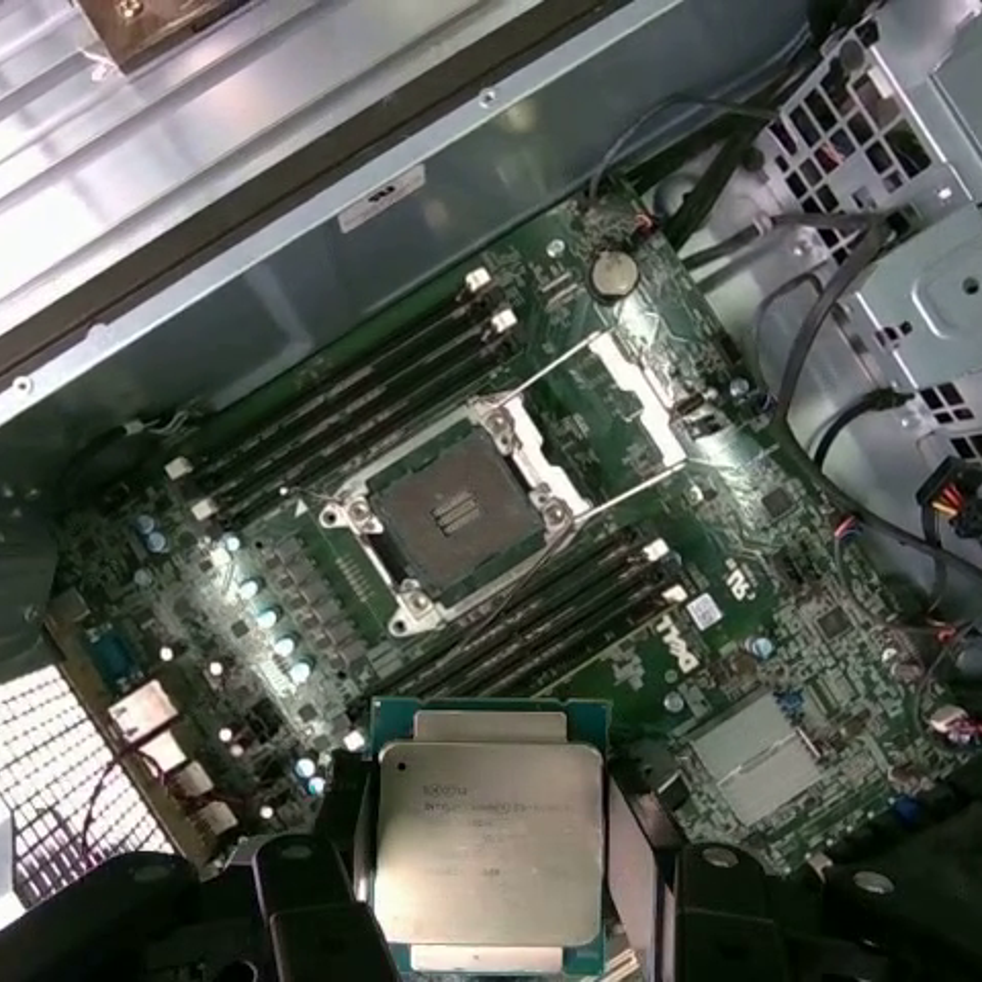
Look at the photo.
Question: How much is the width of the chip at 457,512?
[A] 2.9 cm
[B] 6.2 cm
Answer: B

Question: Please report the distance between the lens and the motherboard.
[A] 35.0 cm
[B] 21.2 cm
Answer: A

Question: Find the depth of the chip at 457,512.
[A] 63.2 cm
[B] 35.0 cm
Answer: B

